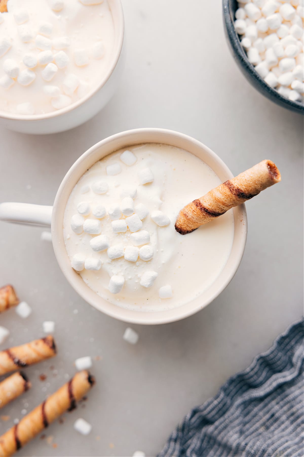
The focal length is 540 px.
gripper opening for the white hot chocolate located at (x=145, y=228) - 9.9 cm.
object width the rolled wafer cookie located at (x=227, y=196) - 1.3 cm.
